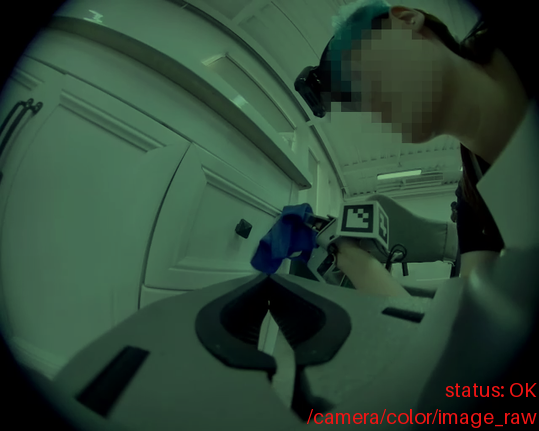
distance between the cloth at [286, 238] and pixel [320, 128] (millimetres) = 2569
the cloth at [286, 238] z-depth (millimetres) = 284
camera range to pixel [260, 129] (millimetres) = 251
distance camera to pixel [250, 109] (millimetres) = 229
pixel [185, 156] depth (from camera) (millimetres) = 170
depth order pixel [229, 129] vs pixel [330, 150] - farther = pixel [330, 150]
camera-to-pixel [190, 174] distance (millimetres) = 176
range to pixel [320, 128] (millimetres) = 1991
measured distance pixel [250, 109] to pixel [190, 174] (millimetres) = 195
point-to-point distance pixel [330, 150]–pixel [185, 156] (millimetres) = 3012
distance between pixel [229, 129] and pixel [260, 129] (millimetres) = 68
